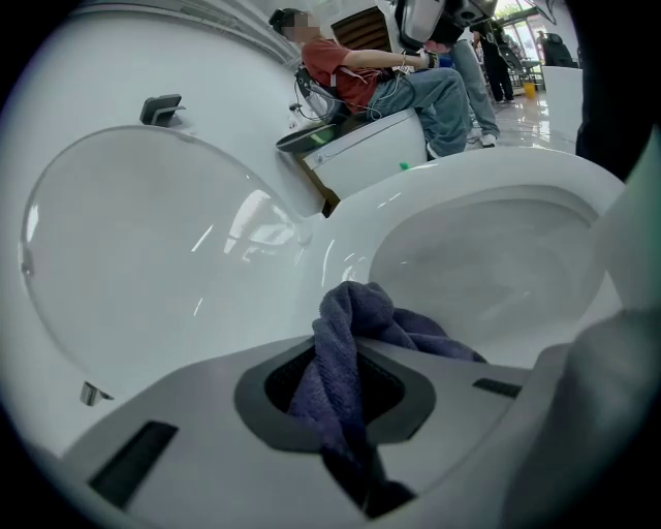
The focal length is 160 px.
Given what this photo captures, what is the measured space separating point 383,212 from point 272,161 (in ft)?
3.16

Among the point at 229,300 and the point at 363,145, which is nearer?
the point at 229,300

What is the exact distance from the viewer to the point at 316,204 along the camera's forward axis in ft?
3.94

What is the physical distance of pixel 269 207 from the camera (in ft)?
0.81

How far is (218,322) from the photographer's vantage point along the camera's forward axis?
0.13m

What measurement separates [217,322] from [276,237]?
0.15 m

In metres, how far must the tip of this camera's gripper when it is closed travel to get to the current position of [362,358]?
0.03

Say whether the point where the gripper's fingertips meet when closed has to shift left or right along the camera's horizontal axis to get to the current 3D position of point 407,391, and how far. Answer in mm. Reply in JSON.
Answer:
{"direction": "right", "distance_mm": 24}

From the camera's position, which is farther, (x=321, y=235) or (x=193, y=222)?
(x=321, y=235)

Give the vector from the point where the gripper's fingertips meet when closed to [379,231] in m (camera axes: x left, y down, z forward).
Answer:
(-0.061, -0.094, 0.103)

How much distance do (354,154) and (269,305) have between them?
84.7 centimetres

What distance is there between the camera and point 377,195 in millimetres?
230

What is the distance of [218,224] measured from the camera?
172 mm

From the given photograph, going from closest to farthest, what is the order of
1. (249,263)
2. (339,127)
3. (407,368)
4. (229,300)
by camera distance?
1. (407,368)
2. (229,300)
3. (249,263)
4. (339,127)

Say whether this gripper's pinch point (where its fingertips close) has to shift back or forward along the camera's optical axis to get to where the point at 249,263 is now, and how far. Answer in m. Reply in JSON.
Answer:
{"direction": "forward", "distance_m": 0.074}

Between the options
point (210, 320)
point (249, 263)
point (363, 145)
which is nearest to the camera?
point (210, 320)

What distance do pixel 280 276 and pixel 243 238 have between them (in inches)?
2.85

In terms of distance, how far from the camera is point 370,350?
8.6 cm

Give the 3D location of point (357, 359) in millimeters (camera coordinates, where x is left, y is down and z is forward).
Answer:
(-17, 62, 87)

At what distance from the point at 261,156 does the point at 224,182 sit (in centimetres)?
81.2

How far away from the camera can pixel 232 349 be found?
0.412ft

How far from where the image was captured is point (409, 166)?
0.71m

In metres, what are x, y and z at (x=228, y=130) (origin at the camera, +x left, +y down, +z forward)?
(0.546, -0.692, 0.596)

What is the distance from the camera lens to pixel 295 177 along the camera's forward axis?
105.5cm

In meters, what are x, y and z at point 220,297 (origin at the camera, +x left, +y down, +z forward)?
(0.117, 0.039, 0.142)

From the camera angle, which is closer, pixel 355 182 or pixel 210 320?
pixel 210 320

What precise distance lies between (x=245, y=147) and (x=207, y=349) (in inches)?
38.58
